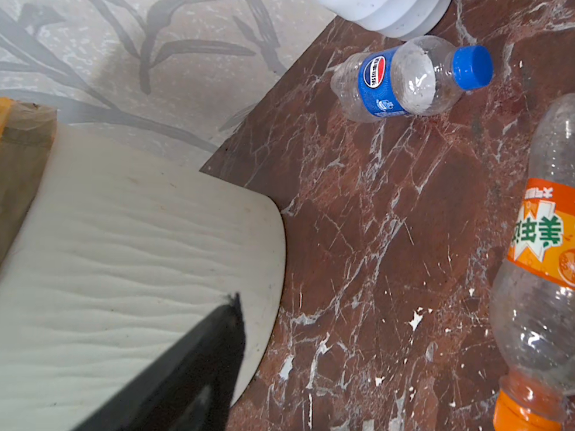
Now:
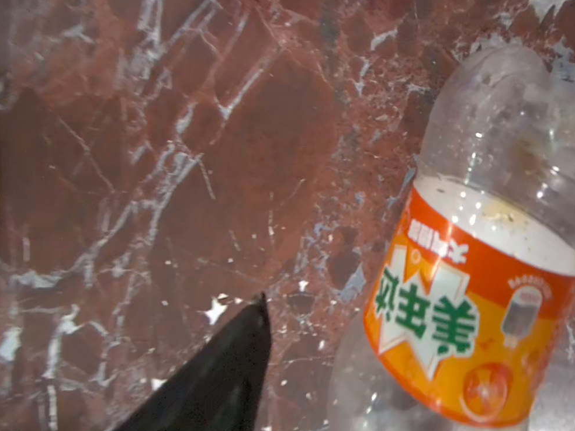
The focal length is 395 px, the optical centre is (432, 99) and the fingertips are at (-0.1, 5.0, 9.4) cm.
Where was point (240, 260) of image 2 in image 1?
[430, 282]
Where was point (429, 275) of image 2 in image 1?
[535, 209]
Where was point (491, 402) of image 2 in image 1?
out of view
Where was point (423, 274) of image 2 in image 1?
[533, 210]
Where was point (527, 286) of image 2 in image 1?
out of view
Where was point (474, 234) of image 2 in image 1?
[555, 181]
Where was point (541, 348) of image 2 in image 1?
out of view
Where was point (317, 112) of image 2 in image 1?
[473, 178]
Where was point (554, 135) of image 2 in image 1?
out of view
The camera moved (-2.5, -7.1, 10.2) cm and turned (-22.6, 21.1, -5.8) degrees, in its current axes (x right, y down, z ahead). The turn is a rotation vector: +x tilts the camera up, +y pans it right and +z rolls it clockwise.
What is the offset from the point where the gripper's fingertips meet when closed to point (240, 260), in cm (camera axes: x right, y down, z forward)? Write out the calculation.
In image 1: (430, 282)
Lens distortion: small
Without the rotation = (430, 282) rotated by (22.6, -21.1, 5.8) degrees = (272, 112)
Shift in y = 112 - 260 = -148 px
Pixels from centre = 112 - 99 = 13 px
Depth = (focal length · move down - pixels from centre · move ahead) / shift = (395 · (-7.1) - 13 · 10.2) / (-148) = (-2804.5 - 132.6) / (-148) = -2937.1 / (-148) = 19.8 cm
Right of the camera ≈ -9.6 cm
Down from the camera ≈ 7.6 cm
From the fingertips = (right, down, depth) - fingertips = (-9.6, 7.6, 19.8) - (-0.1, 5.0, 9.4) = (-9.5, 2.6, 10.4) cm
Would closing now pinch that exact spot? no
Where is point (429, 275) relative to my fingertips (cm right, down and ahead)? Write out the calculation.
In image 1: (535, 209)
Lens distortion: small
Without the rotation = (535, 209) rotated by (22.6, -21.1, 5.8) degrees = (381, 50)
Shift in y = 50 - 275 = -225 px
Pixels from centre = 50 - 99 = -49 px
Depth = (focal length · move down - pixels from centre · move ahead) / shift = (395 · (-7.1) - (-49) · 10.2) / (-225) = (-2804.5 - (-499.8)) / (-225) = -2304.7 / (-225) = 10.2 cm
Right of the camera ≈ -0.1 cm
Down from the camera ≈ 4.3 cm
From the fingertips = (right, down, depth) - fingertips = (-0.1, 4.3, 10.2) - (-0.1, 5.0, 9.4) = (0.0, -0.7, 0.8) cm
Would closing now pinch that exact spot? maybe
